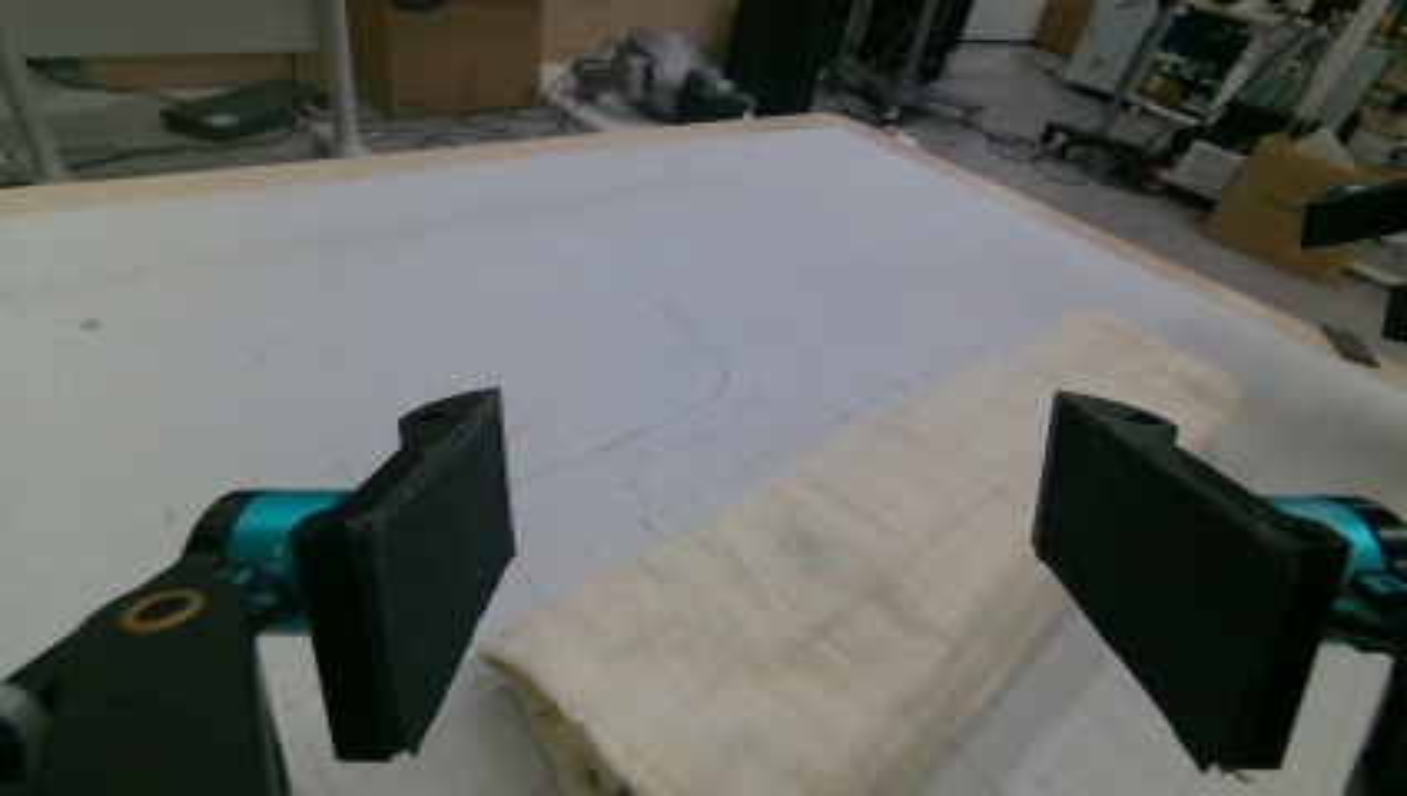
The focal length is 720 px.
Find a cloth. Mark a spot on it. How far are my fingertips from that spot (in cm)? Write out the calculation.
Where the fingertips would meet: at (765, 445), depth ~ 11.4 cm
Cloth: at (864, 582), depth ~ 18.0 cm
Ahead = object depth - fingertip depth = 18.0 - 11.4 = 6.6 cm
Right of the fingertips ~ 3.0 cm
Down from the fingertips ~ 3.9 cm
Total distance = sqrt(ahead**2 + right**2 + down**2) = sqrt(6.6**2 + 3.0**2 + 3.9**2) = 8.2 cm
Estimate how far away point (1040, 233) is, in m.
0.477
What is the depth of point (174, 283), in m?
0.269
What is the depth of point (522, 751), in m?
0.158
